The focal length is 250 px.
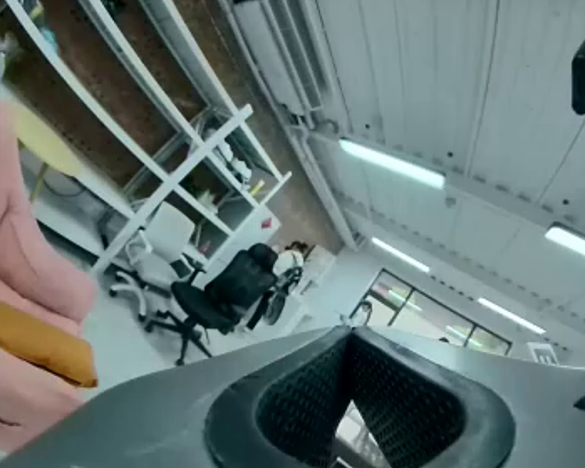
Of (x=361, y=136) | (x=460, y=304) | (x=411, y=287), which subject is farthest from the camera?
(x=411, y=287)

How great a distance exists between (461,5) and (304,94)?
6.051ft

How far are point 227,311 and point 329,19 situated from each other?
112.31 inches

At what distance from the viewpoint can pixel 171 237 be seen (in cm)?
245.0

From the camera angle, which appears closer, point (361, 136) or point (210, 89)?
point (210, 89)

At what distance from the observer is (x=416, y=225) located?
152.50 inches

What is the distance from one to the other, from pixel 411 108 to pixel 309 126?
5.033 ft

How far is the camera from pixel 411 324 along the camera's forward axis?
17.602ft

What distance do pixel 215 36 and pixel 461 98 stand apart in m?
2.554

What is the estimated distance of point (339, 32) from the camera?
187.7 centimetres

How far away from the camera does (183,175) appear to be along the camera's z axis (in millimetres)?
2282

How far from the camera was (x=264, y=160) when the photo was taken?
283.0cm

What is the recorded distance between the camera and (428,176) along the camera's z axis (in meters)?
2.123

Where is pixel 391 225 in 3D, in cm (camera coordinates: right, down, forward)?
(177.0, -13.0, 435.5)

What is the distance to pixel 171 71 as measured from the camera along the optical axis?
2.227 metres

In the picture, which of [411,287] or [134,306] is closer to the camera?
[134,306]

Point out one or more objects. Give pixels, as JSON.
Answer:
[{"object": "pillow", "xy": [39, 343]}]

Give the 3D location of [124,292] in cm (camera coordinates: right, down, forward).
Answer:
(-154.9, 55.9, 222.4)
